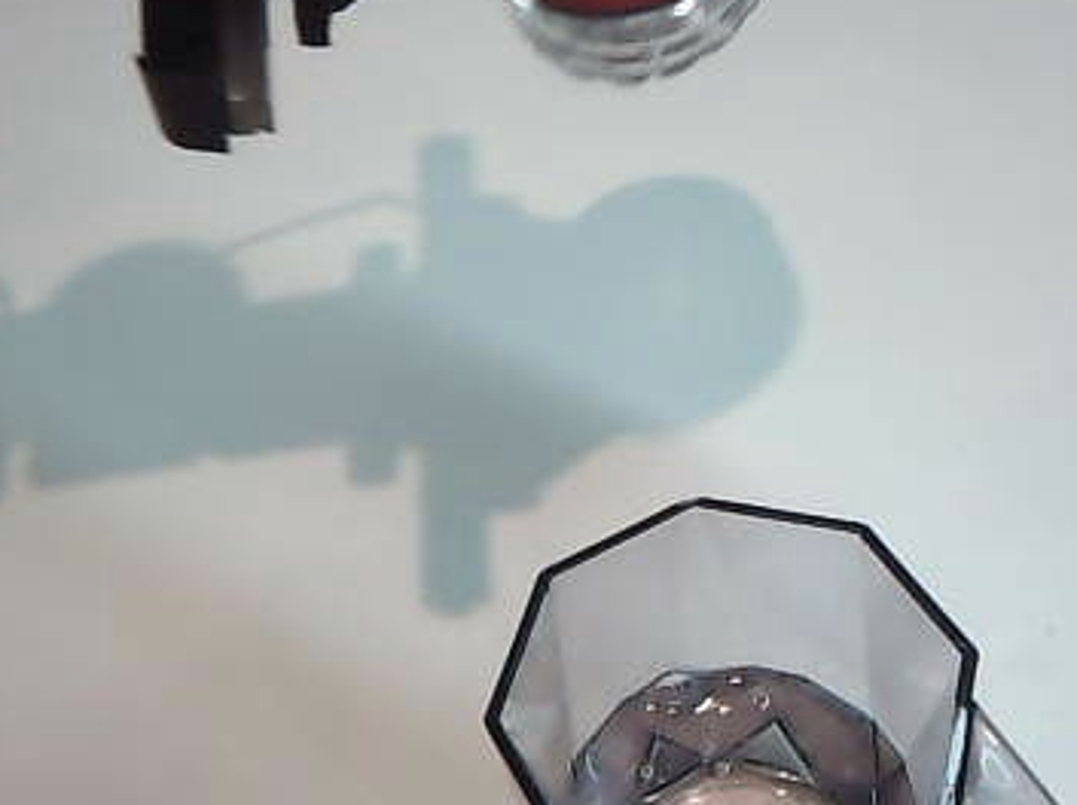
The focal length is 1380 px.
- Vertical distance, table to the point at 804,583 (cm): 8.5
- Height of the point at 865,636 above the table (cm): 7.6
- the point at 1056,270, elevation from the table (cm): 0.0
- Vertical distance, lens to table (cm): 30.3
